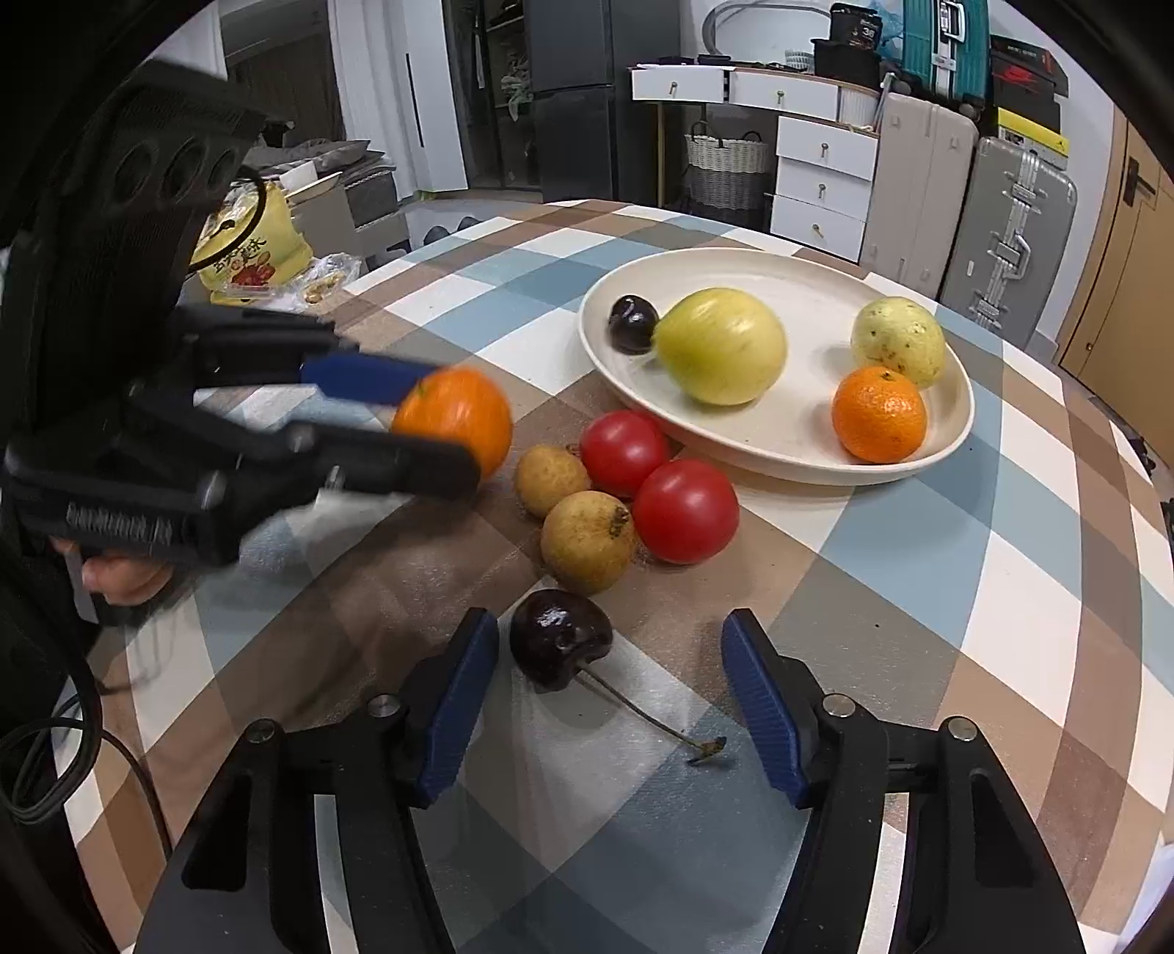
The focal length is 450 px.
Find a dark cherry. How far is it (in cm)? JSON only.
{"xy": [560, 630], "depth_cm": 11.5}
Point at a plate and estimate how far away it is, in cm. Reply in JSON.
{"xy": [780, 435], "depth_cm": 18.4}
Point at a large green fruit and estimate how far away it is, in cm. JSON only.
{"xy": [719, 343], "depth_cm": 15.7}
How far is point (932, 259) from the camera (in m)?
1.06
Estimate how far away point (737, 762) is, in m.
0.11
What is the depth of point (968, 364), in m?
0.23
